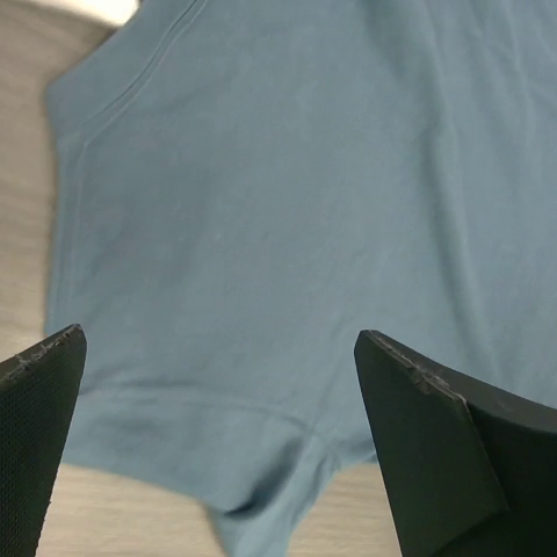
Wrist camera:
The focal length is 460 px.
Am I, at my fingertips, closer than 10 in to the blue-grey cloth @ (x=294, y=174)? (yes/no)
Yes

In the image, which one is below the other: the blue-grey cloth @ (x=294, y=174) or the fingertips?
The fingertips

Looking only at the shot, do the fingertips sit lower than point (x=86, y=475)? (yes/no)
No

